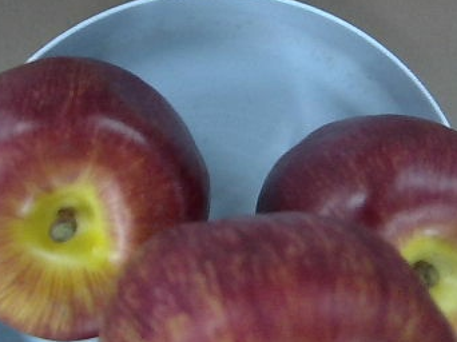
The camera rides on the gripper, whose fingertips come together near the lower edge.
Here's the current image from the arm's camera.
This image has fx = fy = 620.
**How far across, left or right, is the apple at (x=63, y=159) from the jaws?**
Close to 4.5 cm to the left.

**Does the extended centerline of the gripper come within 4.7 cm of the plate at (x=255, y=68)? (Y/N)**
N.

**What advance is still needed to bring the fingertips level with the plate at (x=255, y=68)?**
I'd say 6.3 cm.

